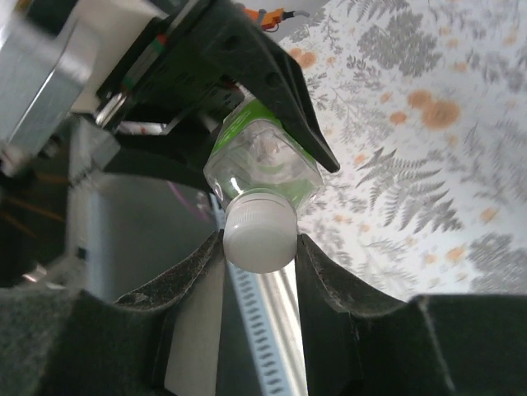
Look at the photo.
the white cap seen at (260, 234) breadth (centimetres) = 3
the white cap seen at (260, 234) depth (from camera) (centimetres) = 13
